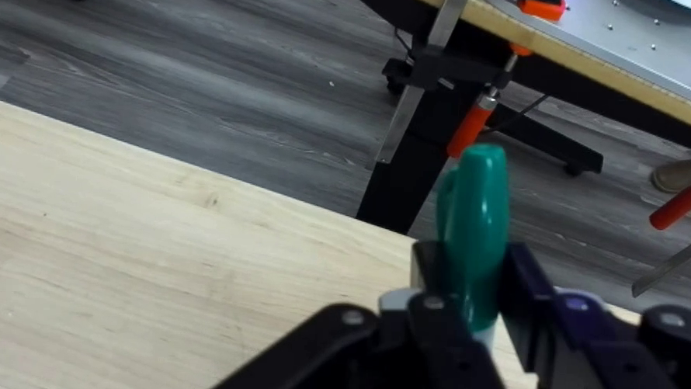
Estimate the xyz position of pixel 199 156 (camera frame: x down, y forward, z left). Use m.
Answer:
(-0.092, 1.414, 0.354)

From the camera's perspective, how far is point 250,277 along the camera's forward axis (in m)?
0.292

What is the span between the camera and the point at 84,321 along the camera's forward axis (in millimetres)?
264

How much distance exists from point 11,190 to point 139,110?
4.037 feet

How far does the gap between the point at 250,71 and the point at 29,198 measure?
1.365 m

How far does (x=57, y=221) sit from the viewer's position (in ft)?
0.949

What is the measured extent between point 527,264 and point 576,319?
31 mm

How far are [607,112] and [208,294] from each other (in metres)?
0.402

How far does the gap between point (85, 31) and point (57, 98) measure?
24.9 centimetres

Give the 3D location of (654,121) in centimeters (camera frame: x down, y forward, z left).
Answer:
(-6.5, 49.9, -27.5)

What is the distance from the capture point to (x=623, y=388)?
8.9 centimetres

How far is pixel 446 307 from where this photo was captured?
0.124 meters

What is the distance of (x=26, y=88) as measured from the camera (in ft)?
4.673

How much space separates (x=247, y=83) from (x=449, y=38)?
114.3 cm

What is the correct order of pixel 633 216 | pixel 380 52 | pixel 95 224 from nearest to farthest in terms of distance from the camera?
pixel 95 224 → pixel 633 216 → pixel 380 52

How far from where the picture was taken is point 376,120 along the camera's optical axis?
1602 millimetres

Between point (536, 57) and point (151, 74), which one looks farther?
point (151, 74)

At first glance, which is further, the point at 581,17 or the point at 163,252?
the point at 581,17

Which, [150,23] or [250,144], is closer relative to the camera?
[250,144]

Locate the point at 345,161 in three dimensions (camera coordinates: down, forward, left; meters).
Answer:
(-0.084, 1.494, 0.000)

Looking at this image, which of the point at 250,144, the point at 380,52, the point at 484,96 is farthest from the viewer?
the point at 380,52

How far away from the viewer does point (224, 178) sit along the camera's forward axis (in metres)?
0.323

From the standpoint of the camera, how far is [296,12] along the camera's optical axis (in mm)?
1797
